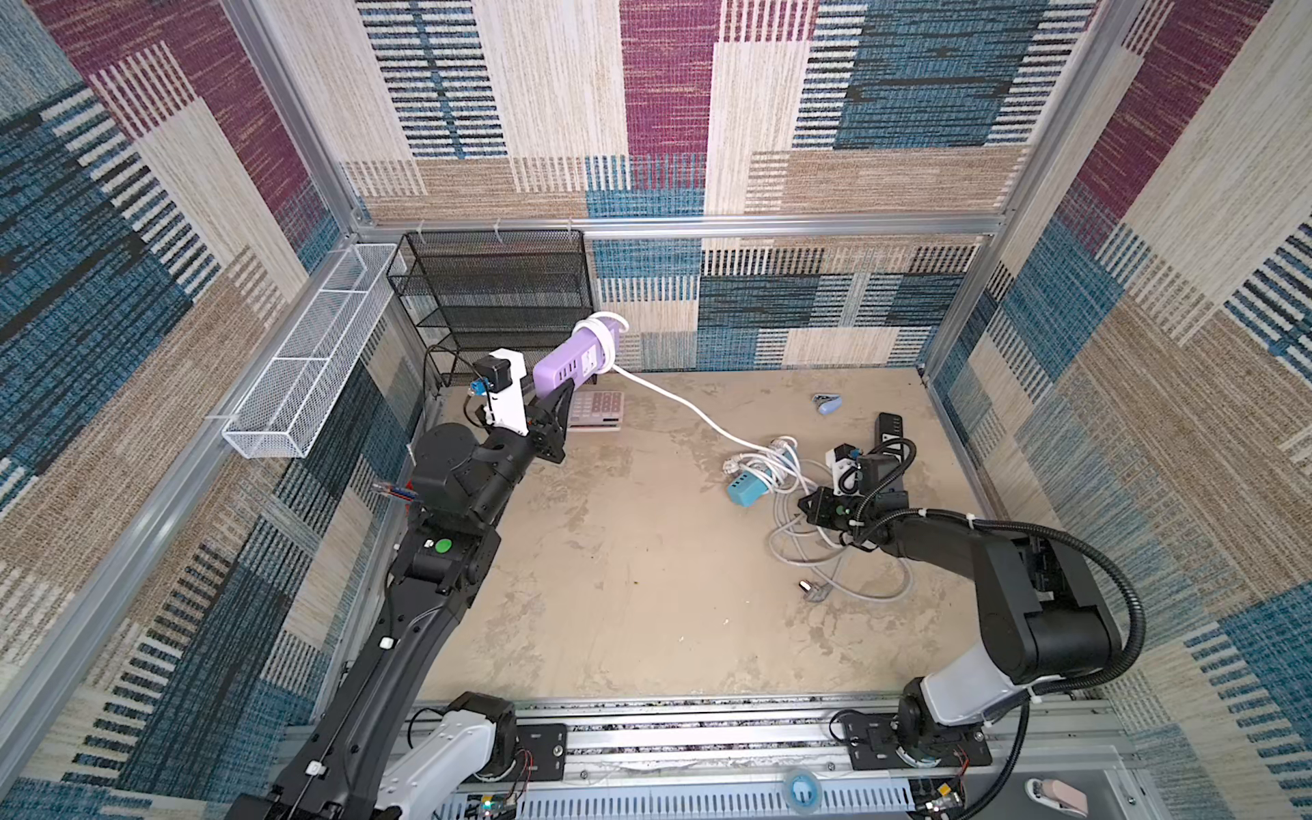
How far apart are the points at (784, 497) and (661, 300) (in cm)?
48.8
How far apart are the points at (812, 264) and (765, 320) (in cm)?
16.0
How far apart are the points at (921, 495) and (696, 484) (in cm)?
44.0
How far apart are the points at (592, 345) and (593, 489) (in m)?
0.425
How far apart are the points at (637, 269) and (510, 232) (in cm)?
25.5
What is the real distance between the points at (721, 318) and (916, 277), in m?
0.411
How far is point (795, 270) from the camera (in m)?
1.066
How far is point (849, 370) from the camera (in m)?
1.253
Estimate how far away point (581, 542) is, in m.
0.964
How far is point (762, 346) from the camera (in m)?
1.218
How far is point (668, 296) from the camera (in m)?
1.114
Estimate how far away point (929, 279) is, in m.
1.083
